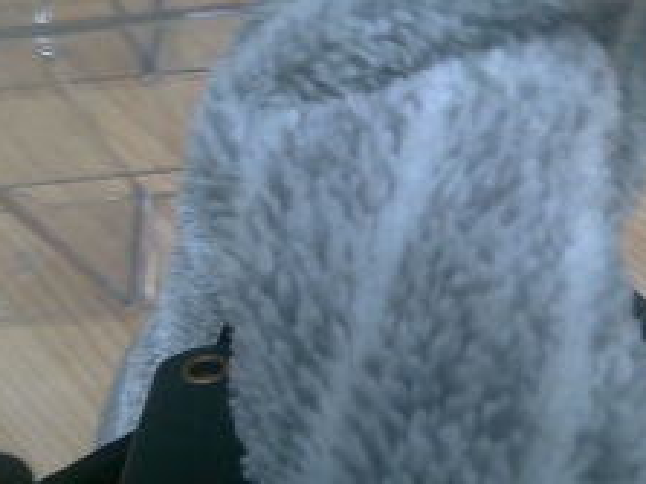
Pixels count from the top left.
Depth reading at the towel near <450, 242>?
Approx. 6.3 centimetres
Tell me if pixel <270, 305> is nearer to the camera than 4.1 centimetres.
No
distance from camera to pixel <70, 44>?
Approx. 26.2 centimetres
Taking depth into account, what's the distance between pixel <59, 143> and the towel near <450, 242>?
Approx. 21.2 centimetres
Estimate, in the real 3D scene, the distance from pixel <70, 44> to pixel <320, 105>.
Approx. 22.4 centimetres
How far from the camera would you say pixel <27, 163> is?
Approx. 23.8 centimetres
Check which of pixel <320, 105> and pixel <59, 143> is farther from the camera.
Pixel <59, 143>
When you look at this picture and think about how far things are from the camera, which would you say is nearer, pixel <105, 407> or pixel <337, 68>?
Pixel <337, 68>
